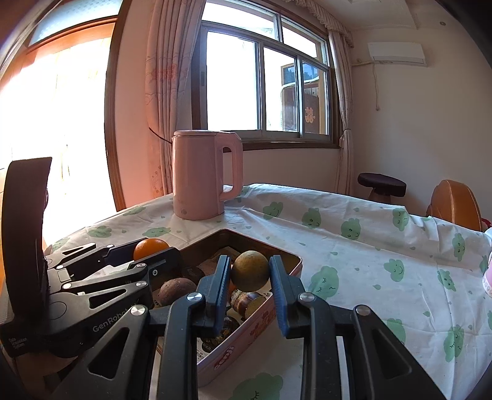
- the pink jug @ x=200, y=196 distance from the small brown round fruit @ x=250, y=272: 36 cm.
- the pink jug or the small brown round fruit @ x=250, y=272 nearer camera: The small brown round fruit.
